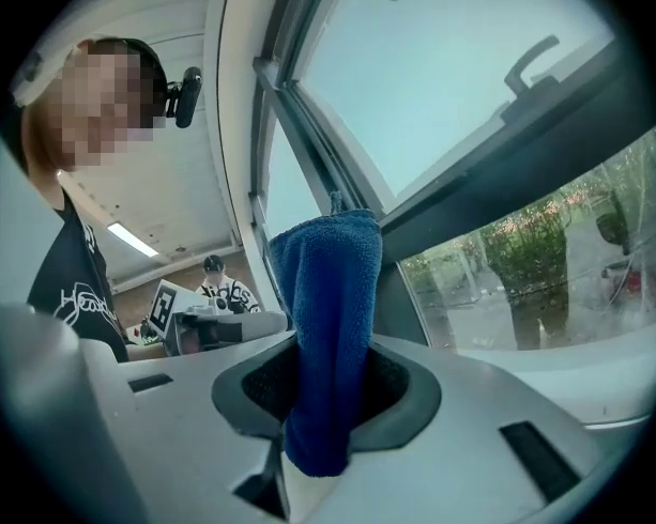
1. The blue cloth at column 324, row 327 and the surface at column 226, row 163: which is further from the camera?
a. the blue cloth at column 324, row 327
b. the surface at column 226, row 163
b. the surface at column 226, row 163
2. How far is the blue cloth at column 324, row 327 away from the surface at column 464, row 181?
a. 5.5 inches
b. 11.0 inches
b. 11.0 inches
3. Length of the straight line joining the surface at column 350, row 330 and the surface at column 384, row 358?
0.9 inches
